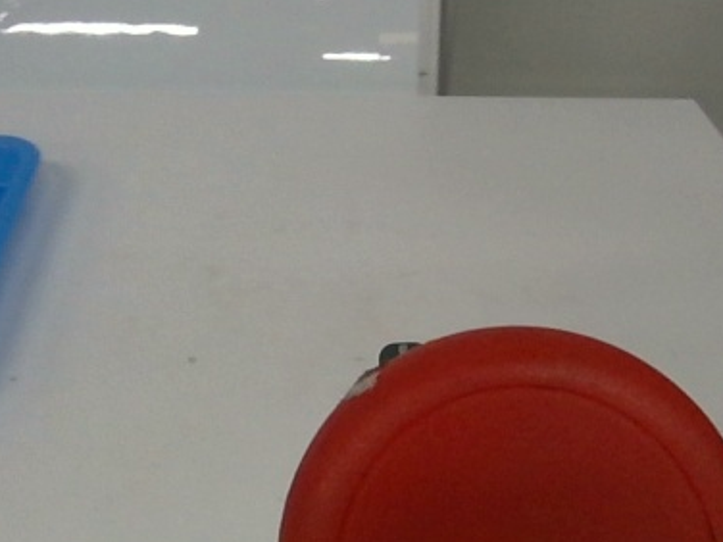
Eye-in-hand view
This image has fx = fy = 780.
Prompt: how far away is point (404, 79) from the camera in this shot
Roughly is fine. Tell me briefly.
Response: Around 753 mm.

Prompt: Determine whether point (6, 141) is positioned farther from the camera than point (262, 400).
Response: yep

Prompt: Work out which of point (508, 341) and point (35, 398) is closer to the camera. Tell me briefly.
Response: Should be point (508, 341).

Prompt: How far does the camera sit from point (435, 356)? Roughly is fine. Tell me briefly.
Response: 65 mm or so.

